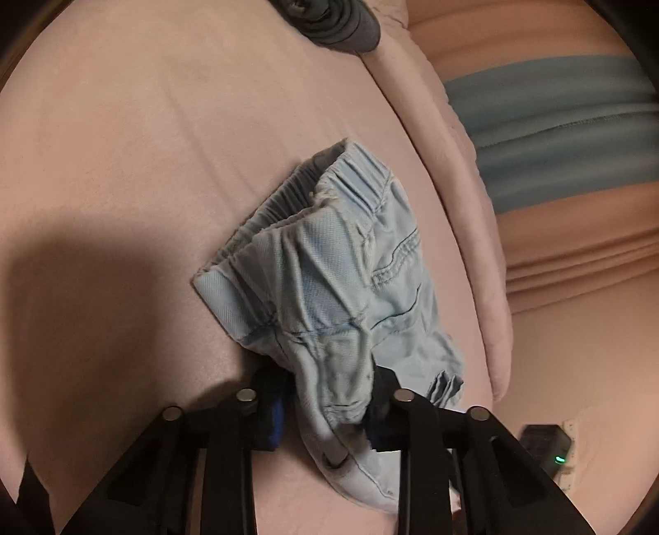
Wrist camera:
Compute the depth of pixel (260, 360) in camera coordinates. 10.1 centimeters.
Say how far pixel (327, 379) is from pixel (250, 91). 16.2 centimeters.
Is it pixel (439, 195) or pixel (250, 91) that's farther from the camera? Pixel (439, 195).
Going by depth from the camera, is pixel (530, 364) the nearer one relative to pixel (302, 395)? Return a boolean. False
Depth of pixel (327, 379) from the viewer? 8.1 centimeters.
